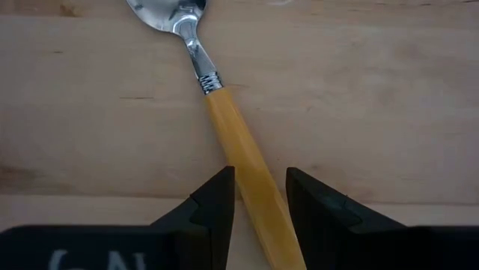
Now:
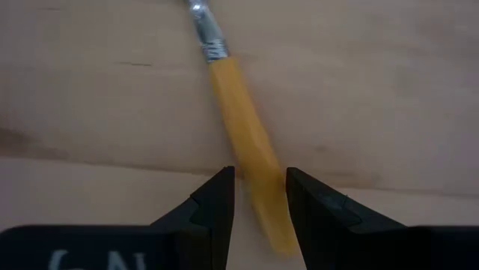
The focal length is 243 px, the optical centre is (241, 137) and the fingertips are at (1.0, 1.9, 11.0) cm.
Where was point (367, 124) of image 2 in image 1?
[357, 139]
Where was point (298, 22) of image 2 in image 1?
[283, 52]
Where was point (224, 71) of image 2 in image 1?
[218, 99]
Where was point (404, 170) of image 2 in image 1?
[398, 182]
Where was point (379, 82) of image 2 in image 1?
[364, 101]
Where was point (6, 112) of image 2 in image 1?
[7, 151]
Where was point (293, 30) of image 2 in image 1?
[280, 59]
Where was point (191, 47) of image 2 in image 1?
[187, 80]
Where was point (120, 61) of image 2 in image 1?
[121, 96]
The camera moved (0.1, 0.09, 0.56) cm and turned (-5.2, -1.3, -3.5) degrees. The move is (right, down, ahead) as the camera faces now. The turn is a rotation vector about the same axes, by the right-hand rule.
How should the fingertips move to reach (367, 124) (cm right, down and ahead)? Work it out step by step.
Same point in image 1: (357, 139)
Lens distortion: small
With the camera's turn undone = (357, 139) rotated by (5.2, 1.3, 3.5) degrees = (364, 124)
Shift in x = 364 - 367 = -3 px, too small to triangulate
Depth by eye ~ 11.8 cm
Right of the camera = (x - centre x) * depth / focal length = (367 - 241) * 11.8 / 243 = 6.1 cm
Down from the camera = (y - centre y) * depth / focal length = (124 - 137) * 11.8 / 243 = -0.6 cm
From the fingertips = (right, down, depth) - fingertips = (6.1, -0.6, 11.8) - (1.0, 1.9, 11.0) = (5.1, -2.5, 0.8) cm
Is that point where the fingertips would close? no
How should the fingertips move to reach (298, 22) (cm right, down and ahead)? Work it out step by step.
Same point in image 1: (283, 52)
Lens distortion: small
With the camera's turn undone = (283, 52) rotated by (5.2, 1.3, 3.5) degrees = (296, 29)
Shift in y = 29 - 22 = 7 px, too small to triangulate
Depth by eye ~ 11.5 cm
Right of the camera = (x - centre x) * depth / focal length = (298 - 241) * 11.5 / 243 = 2.7 cm
Down from the camera = (y - centre y) * depth / focal length = (22 - 137) * 11.5 / 243 = -5.4 cm
From the fingertips = (right, down, depth) - fingertips = (2.7, -5.4, 11.5) - (1.0, 1.9, 11.0) = (1.7, -7.3, 0.5) cm
Is that point where the fingertips would close? no
